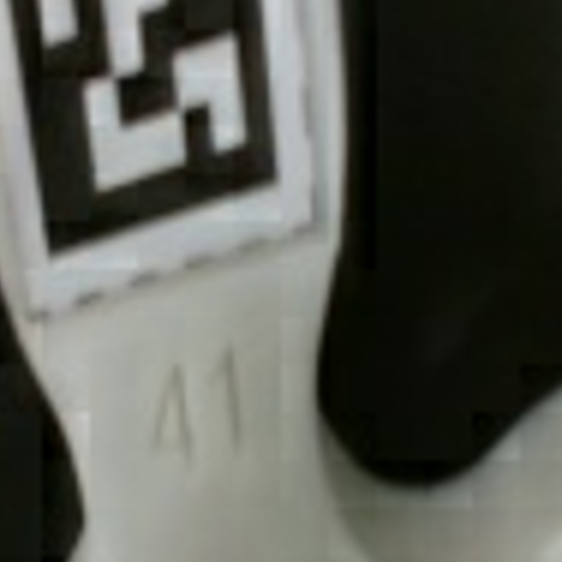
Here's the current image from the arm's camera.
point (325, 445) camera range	96 millimeters
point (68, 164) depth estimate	79 millimeters
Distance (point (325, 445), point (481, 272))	18 millimeters
